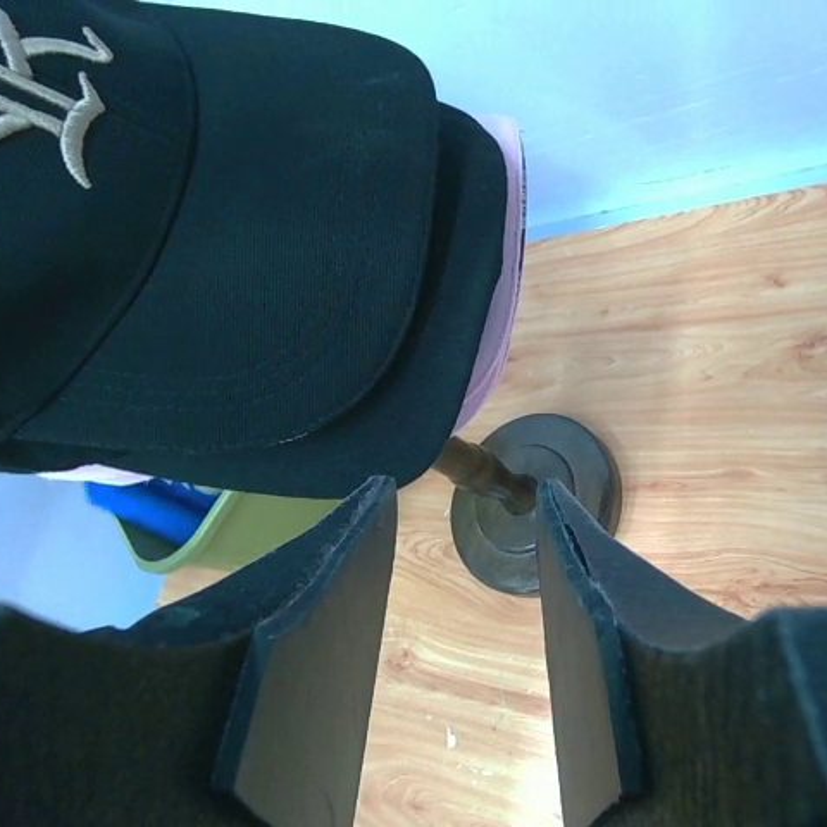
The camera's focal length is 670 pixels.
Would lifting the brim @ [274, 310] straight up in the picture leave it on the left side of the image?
yes

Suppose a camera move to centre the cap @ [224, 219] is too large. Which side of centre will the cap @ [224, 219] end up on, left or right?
right

